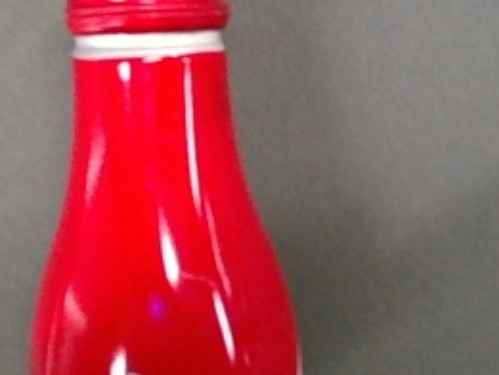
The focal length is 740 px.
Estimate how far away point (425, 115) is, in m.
0.159
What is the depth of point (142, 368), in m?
0.114
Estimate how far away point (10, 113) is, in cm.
16.1
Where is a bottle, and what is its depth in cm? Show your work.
Location: (165, 343)
Opposite edges: (44, 277), (282, 277)
Size in the image = 282 - 44 = 238 px
Actual size: about 4.0 cm
Distance from the camera = focal length * actual size / size in the image = 740 * 4.0 / 238 = 12.4 cm
